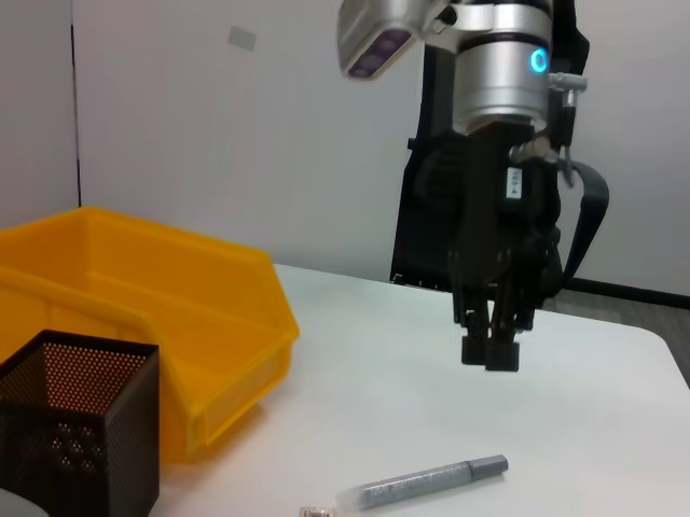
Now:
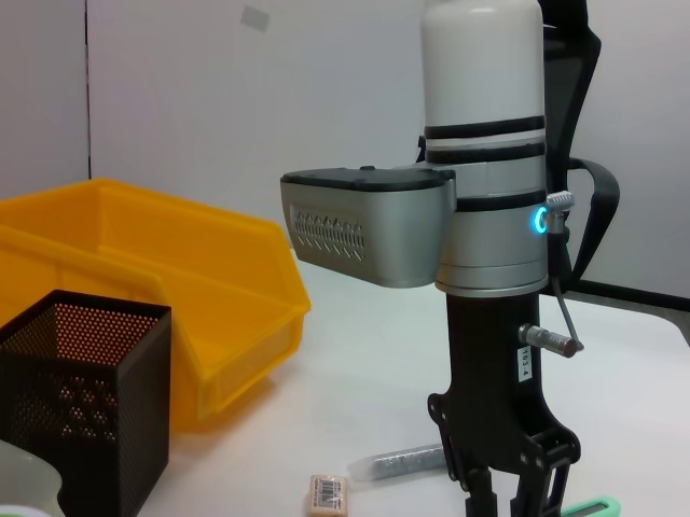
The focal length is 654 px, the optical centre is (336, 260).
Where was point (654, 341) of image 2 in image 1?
[641, 355]
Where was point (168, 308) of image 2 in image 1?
[156, 347]
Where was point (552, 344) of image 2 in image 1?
moved
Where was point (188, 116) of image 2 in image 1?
[176, 136]
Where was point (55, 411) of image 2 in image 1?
[45, 457]
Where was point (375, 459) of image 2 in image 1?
[364, 488]
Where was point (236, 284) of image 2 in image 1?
[225, 311]
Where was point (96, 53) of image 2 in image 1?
[83, 74]
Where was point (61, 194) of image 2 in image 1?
[50, 225]
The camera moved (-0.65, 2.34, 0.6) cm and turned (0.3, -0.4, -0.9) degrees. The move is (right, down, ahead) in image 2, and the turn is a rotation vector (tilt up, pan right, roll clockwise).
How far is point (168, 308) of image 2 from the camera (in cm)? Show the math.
Same point in image 1: (156, 347)
Lens distortion: small
With the camera's turn undone = (156, 347) rotated by (-0.3, 0.4, 0.9) degrees = (159, 348)
Parallax in y = 348 - 308 = 40 px
Pixels from centre = 348 - 260 = 88 px
Depth = (focal length * move down - pixels from centre * move ahead) / parallax = (654 * 2.34 - 88 * 0.6) / 40 = (1530.36 - 52.8) / 40 = 1477.56 / 40 = 36.9 cm
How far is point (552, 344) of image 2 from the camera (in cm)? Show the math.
Same point in image 1: it moved, so can't triangulate
Depth: about 28.4 cm
